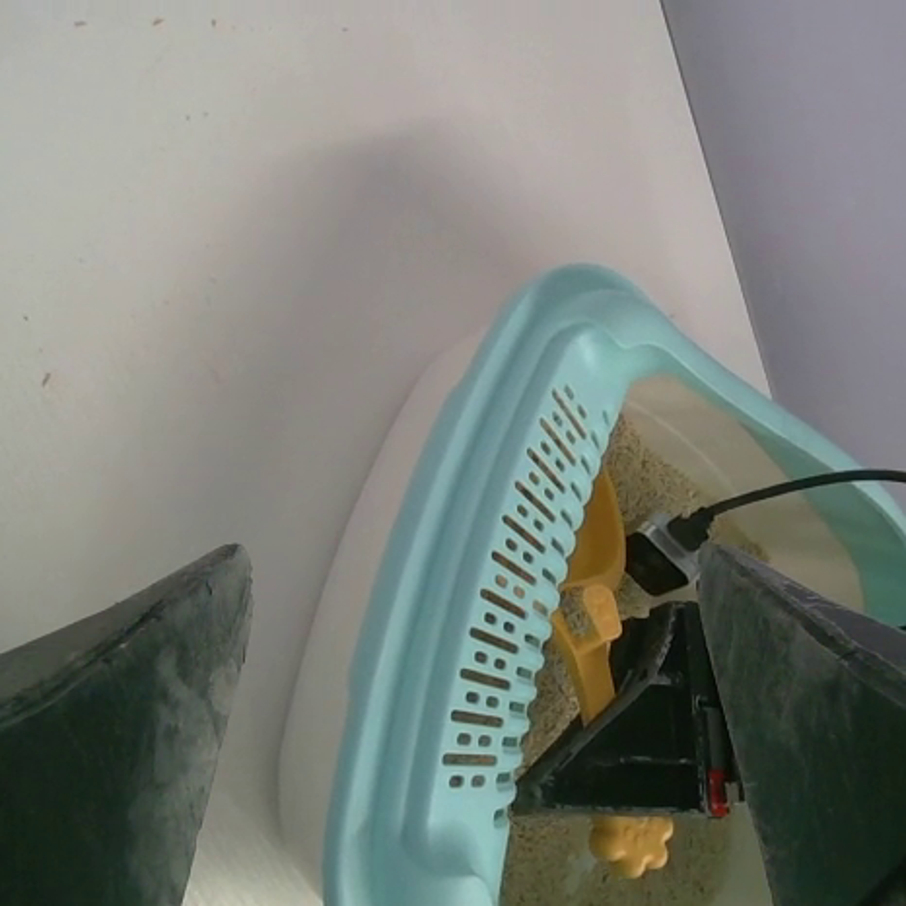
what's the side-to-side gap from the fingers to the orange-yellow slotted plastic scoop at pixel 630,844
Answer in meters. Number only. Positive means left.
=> -0.070
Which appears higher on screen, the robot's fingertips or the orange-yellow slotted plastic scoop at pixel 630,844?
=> the robot's fingertips
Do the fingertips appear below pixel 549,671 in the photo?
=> no
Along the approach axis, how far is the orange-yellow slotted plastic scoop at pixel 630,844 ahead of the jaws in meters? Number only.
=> 0.007
